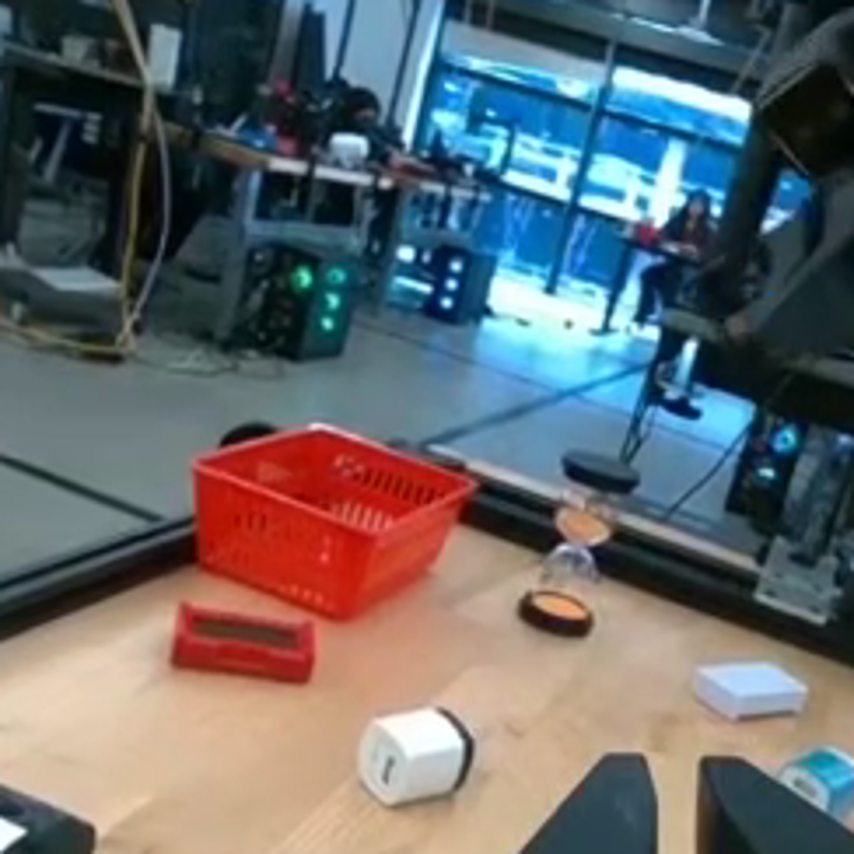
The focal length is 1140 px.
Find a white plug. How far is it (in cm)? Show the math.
Position in the image: (411, 761)
Endpoints: (357, 767), (473, 744)
Span in the image = √((473 - 357)² + (767 - 744)²) = 118 px
True span ≈ 4.6 cm
Depth = focal length × true span / span in the image = 1140 × 4.6 / 118 = 44.4 cm
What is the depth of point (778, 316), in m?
0.431
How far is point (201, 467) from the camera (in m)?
0.575
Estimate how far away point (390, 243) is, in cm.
471.0
